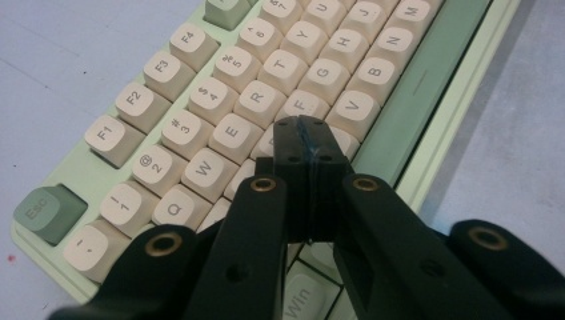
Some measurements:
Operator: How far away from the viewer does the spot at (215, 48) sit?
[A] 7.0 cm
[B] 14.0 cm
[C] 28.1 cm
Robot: [B] 14.0 cm
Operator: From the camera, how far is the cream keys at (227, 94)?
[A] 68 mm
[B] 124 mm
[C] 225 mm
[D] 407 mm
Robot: [B] 124 mm
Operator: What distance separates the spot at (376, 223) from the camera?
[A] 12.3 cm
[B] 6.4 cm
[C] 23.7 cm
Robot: [B] 6.4 cm
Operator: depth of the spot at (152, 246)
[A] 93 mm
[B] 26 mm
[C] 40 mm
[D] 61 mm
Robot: [D] 61 mm
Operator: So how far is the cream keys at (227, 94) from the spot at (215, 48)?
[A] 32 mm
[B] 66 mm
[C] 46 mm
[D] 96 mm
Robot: [A] 32 mm
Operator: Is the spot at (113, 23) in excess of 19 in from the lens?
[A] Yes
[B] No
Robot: [B] No
